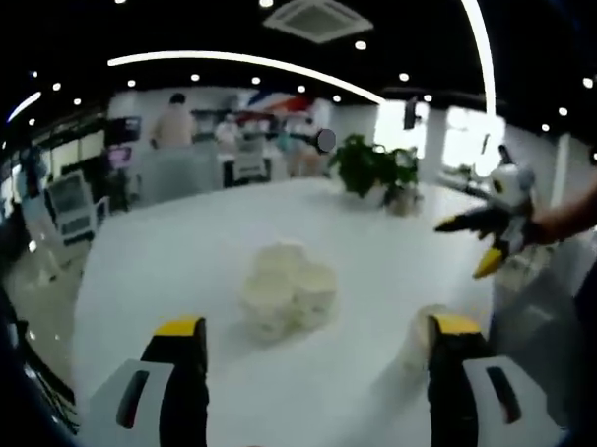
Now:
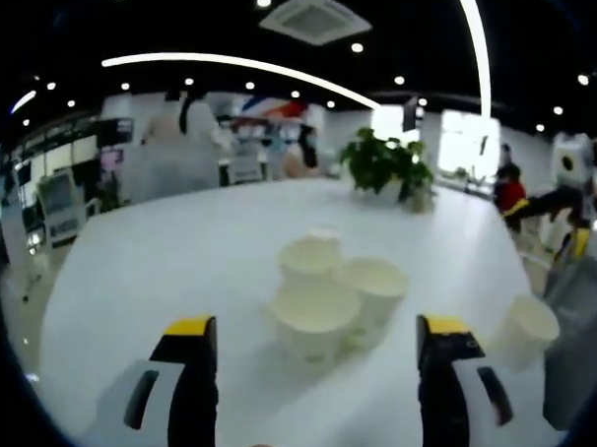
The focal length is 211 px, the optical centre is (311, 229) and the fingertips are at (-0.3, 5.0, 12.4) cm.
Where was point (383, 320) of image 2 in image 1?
[322, 308]
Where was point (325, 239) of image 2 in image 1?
[292, 246]
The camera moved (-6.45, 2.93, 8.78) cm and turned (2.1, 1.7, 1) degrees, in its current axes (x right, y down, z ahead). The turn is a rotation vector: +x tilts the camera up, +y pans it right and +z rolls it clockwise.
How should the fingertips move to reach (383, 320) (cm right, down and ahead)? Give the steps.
Match in image 1: (322, 308)
Lens distortion: too large to triangulate
Depth: about 18.8 cm
Right of the camera: about 7.3 cm
Down from the camera: about 9.1 cm
Offset = (right, down, depth) - fingertips = (7.3, 9.1, 18.8) - (-0.3, 5.0, 12.4) = (7.6, 4.1, 6.4) cm
Between the fingers? no
